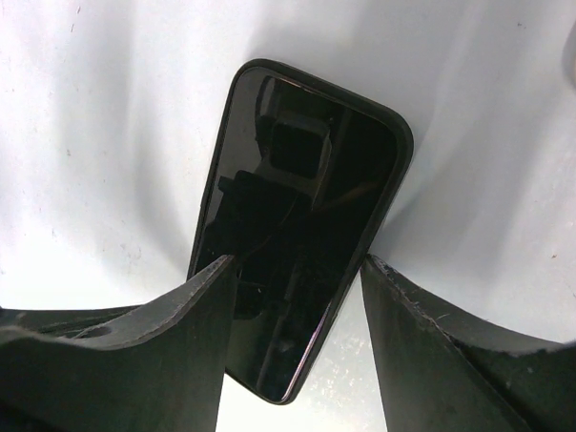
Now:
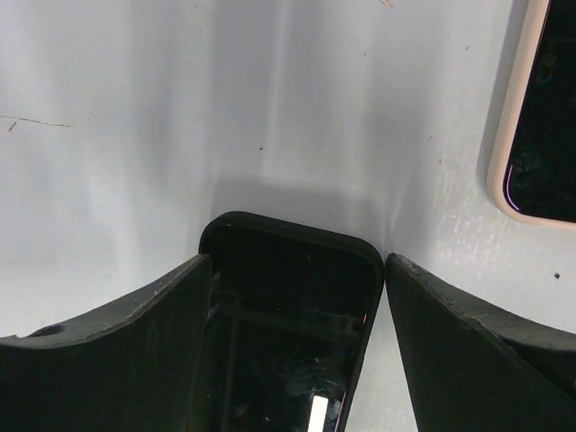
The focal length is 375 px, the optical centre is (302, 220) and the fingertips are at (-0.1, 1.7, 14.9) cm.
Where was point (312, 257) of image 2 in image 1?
[334, 118]
